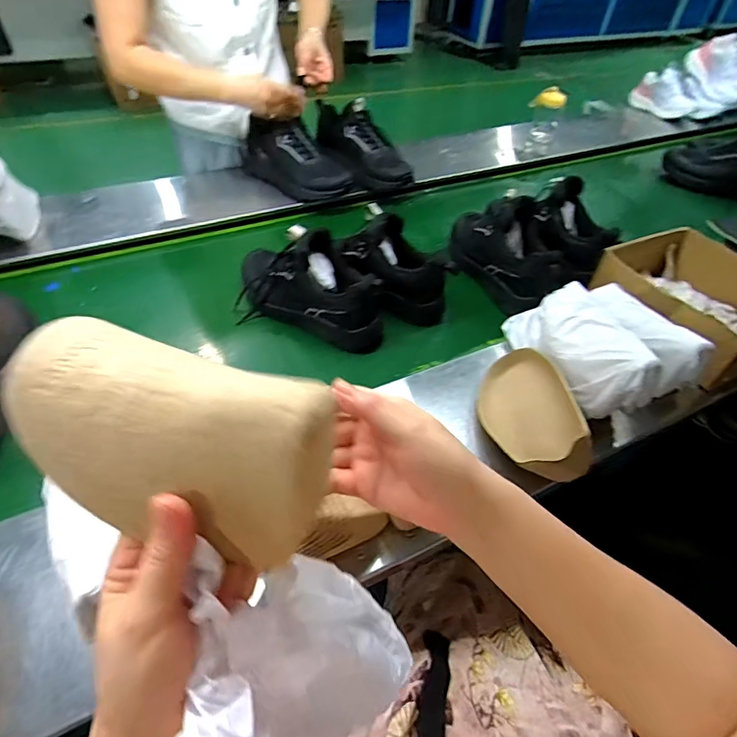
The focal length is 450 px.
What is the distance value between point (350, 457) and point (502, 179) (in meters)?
1.119

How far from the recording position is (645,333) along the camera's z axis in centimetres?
60.7

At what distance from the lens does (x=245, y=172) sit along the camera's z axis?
44.35 inches

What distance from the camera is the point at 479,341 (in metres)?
0.784

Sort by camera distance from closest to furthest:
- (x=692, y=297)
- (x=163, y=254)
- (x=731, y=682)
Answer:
(x=731, y=682) → (x=692, y=297) → (x=163, y=254)

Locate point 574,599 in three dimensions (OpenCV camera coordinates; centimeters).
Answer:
(13.0, 14.6, 28.2)

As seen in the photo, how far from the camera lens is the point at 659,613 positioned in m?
0.273

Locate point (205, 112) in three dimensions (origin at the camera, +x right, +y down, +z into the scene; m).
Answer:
(-0.371, -0.582, 1.014)

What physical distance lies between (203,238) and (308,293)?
0.433 meters

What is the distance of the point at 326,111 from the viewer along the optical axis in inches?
42.13

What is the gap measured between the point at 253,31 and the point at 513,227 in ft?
2.269

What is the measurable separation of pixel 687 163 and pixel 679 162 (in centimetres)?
2.2

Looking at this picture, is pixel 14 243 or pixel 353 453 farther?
pixel 14 243

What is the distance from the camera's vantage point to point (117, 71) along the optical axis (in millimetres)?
874

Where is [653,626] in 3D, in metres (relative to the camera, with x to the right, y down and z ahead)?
(0.172, 0.156, 0.269)

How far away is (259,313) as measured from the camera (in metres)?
0.805

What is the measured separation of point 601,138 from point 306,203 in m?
1.295

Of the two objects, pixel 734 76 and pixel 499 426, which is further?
pixel 734 76

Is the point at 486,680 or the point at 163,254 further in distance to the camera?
the point at 163,254

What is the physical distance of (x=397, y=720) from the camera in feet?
1.530

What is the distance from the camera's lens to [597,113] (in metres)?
1.665

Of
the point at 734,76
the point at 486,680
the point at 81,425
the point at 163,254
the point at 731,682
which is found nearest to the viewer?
the point at 81,425

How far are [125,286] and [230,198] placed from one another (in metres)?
0.428
